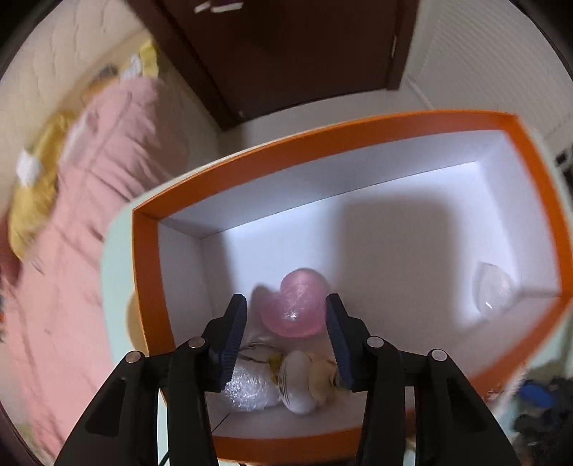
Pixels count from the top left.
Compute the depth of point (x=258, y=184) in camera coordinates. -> 0.109 m
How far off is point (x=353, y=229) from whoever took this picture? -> 0.140 m
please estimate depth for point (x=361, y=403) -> 0.110 m
